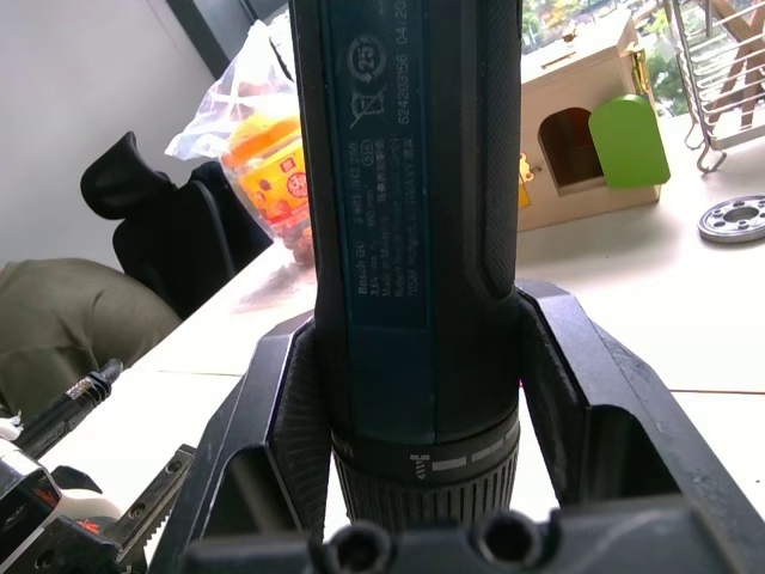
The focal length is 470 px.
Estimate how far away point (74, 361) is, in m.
0.887
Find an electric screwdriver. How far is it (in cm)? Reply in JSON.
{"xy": [410, 83], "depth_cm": 6.3}
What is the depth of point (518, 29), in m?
0.068
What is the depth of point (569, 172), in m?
0.409
